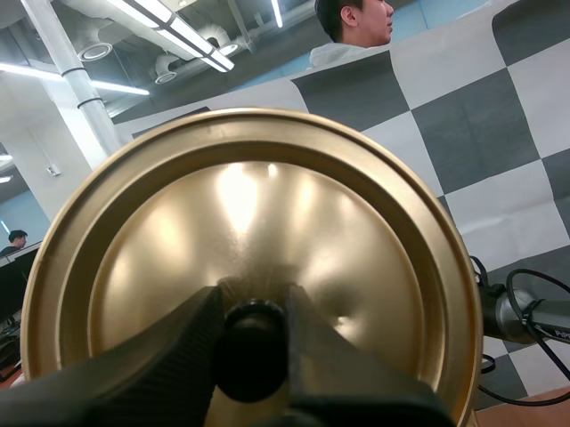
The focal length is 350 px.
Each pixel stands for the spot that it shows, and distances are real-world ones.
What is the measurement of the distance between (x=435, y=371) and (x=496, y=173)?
0.54 meters

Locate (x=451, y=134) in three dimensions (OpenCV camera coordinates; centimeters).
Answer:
(26.9, -13.1, 57.8)

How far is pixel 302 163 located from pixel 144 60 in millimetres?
5166

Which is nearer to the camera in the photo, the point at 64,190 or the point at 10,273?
the point at 10,273

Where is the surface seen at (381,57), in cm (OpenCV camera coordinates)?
(15.0, -25.8, 57.2)

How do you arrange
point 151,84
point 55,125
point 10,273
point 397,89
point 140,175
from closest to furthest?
point 140,175, point 397,89, point 10,273, point 55,125, point 151,84

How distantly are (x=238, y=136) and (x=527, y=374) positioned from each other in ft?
2.36

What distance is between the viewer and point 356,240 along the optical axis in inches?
5.68

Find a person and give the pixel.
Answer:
(356, 21)

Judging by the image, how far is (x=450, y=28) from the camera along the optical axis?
1.800 feet

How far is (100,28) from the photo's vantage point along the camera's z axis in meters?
3.29

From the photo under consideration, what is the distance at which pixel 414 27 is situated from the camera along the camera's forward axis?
502.8cm

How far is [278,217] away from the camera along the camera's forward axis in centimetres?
14.4

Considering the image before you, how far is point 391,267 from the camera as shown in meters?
0.14

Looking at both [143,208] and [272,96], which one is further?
[272,96]

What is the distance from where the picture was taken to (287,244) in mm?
143

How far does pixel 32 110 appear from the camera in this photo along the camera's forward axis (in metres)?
4.23
